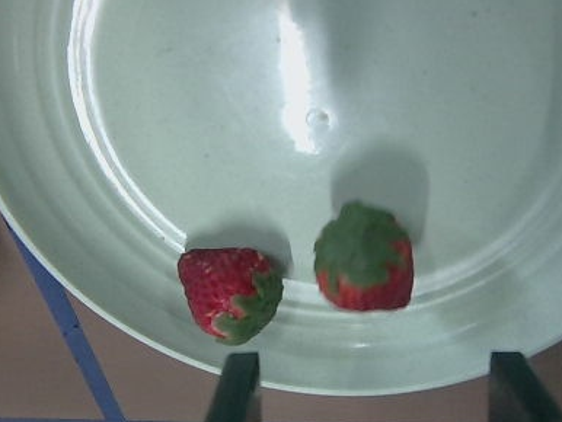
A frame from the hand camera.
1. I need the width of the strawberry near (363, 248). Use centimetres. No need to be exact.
3
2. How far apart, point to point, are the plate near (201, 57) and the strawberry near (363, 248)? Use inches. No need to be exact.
3
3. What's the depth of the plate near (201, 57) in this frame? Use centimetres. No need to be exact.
19
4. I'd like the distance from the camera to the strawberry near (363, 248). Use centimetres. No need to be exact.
20
